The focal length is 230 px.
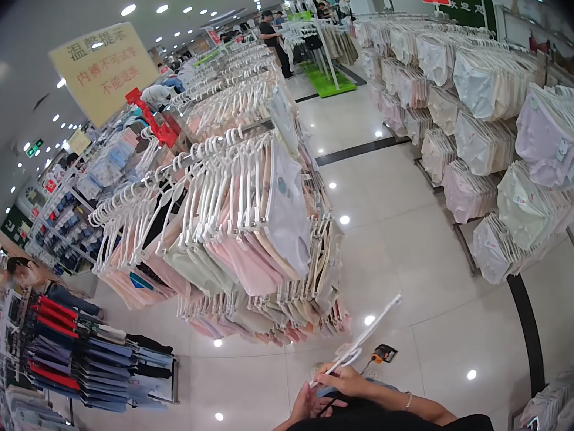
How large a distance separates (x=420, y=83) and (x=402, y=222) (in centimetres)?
99.0

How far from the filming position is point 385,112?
1.685 meters

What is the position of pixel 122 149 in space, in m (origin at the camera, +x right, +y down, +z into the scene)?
(-1.391, -0.576, 1.501)

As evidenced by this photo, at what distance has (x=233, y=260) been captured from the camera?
0.341 metres

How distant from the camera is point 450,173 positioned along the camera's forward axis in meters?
1.058

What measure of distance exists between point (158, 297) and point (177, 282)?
0.427ft

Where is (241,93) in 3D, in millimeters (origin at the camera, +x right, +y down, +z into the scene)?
(-141, -383, 633)

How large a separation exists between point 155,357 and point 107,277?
0.996m

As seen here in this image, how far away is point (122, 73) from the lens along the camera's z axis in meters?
0.332

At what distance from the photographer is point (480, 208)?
91.3 cm

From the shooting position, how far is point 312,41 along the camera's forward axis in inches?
87.50

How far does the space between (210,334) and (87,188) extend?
1883mm

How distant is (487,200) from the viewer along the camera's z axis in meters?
0.867

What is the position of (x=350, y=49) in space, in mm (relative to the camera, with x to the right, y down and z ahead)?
(833, -2142, 2280)

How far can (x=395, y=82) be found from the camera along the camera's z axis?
134.6 centimetres

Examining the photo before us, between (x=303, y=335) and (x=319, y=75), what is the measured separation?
3.672 metres

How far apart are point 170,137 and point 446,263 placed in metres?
1.561

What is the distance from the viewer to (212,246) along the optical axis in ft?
1.084
